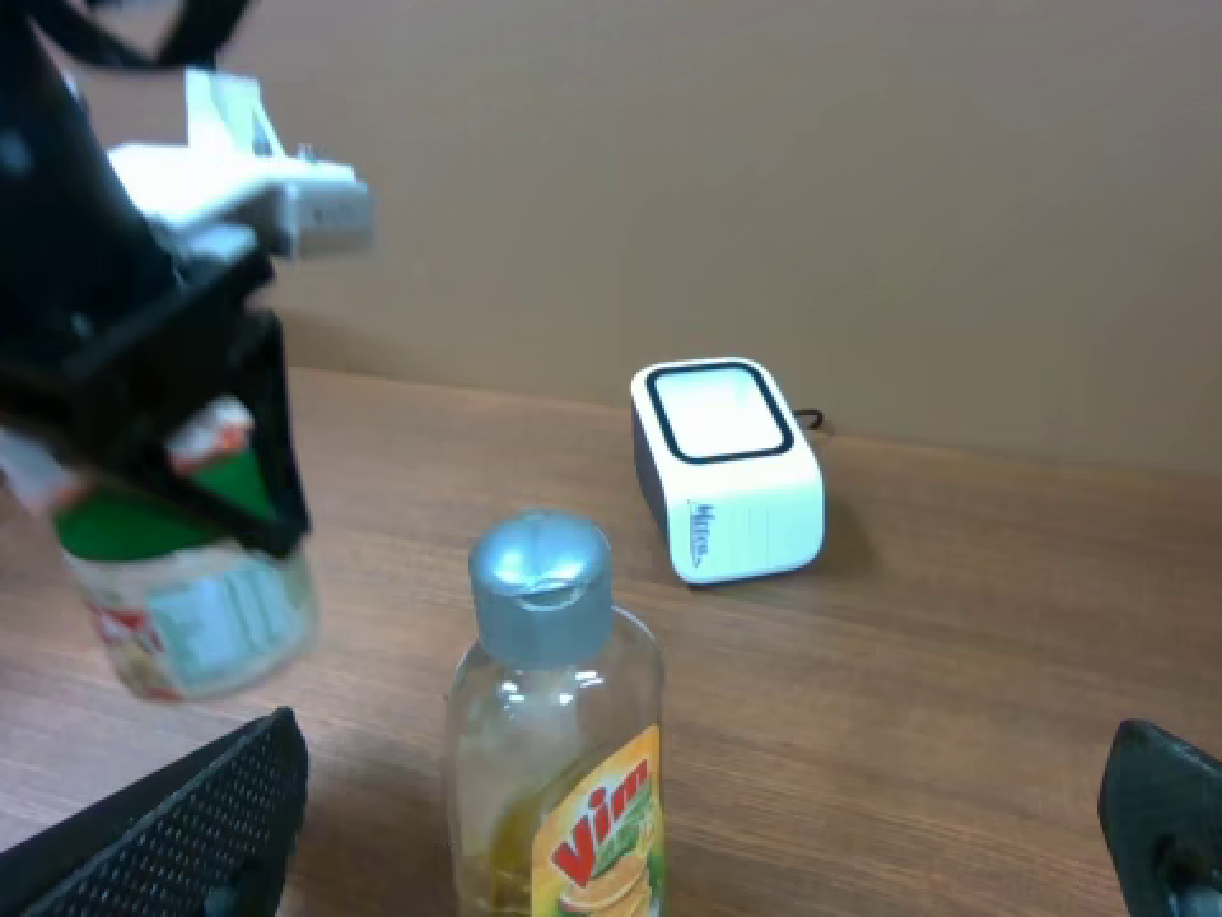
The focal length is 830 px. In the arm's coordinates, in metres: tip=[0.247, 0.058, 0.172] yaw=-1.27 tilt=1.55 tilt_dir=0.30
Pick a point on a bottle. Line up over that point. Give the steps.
Bottle: pixel (556, 683)
Going straight down, the gripper lands: below the picture
Gap right in the picture ≈ -0.032 m
Gap up in the picture ≈ 0.073 m
Picture right, in the arm's axes = (cos(yaw), sin(yaw)) = (cos(-1.27), sin(-1.27)) = (0.296, -0.955)
Picture up, in the arm's axes = (-sin(yaw), cos(yaw)) = (0.955, 0.296)
Move = gap right × picture right + gap up × picture up = -0.032 × (0.296, -0.955) + 0.073 × (0.955, 0.296) = (0.060, 0.052) m
Goal = tip + move = (0.247, 0.058) + (0.060, 0.052) = (0.307, 0.110) m
Distance to move = √(0.060² + 0.052²) = 0.079 m
Lined up before the move (within 0.02 m)? 0.079 ≥ 0.02, so no
